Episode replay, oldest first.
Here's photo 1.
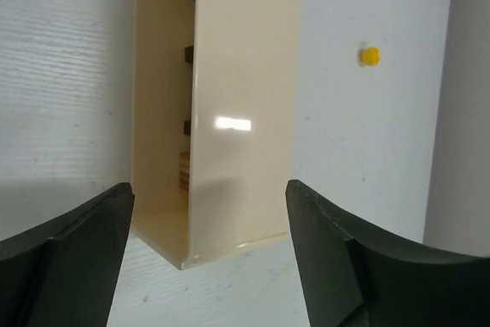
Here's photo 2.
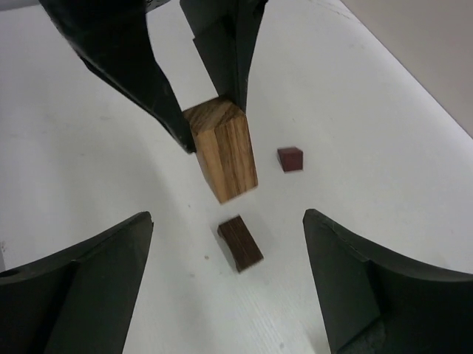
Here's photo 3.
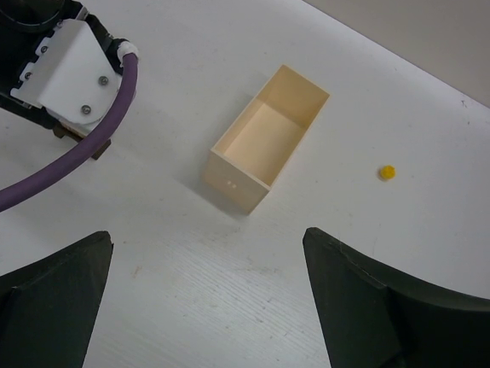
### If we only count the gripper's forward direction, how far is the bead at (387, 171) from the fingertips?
Roughly 234 mm

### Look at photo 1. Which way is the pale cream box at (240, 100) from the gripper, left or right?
Right

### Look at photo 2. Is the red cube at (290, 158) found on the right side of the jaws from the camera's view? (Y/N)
Y

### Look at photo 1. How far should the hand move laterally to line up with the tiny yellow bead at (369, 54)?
Right: 161 mm

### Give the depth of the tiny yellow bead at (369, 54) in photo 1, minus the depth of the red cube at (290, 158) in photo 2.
-69 mm

